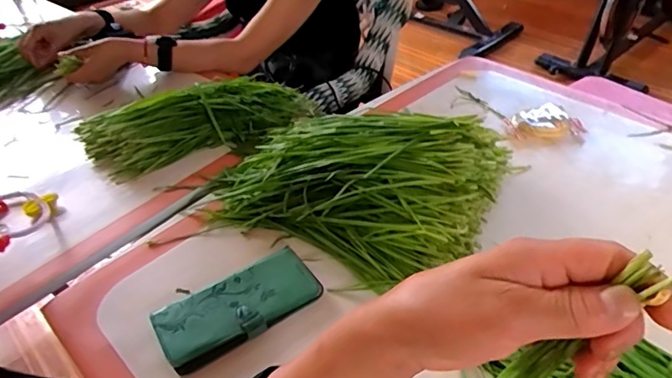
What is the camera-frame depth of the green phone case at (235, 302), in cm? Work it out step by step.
Opposite edges: (161, 348), (312, 271)
Actual size parallel to the image plane: about 17.1 cm
Apparent size = sqrt((312 - 161)^2 + (348 - 271)^2) = 169 px
Focal length: about 520 px
Depth = focal length * actual size / apparent size = 520 * 17.1 / 169 = 52.6 cm
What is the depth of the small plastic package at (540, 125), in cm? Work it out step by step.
Opposite edges: (504, 119), (582, 123)
Actual size parallel to the image plane: about 11.4 cm
Apparent size = sqrt((582 - 504)^2 + (123 - 119)^2) = 78 px
Depth = focal length * actual size / apparent size = 520 * 11.4 / 78 = 76.0 cm
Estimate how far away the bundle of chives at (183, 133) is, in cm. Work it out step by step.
Opposite edges: (85, 151), (310, 100)
Actual size parallel to the image plane: about 34.9 cm
Apparent size = sqrt((310 - 85)^2 + (151 - 100)^2) = 231 px
Depth = focal length * actual size / apparent size = 520 * 34.9 / 231 = 78.6 cm
